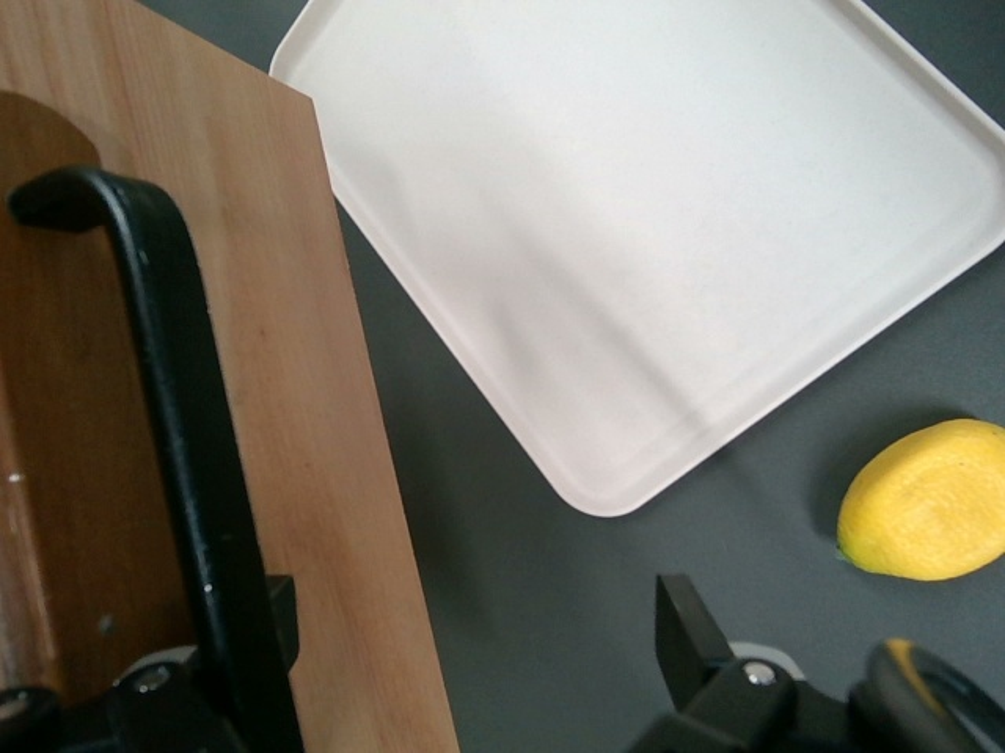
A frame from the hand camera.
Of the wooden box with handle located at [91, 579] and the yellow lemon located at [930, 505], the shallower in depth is the wooden box with handle.
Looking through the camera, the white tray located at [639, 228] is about 33.3 centimetres away.
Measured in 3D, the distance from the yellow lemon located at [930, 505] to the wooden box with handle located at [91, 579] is 29.5 centimetres.
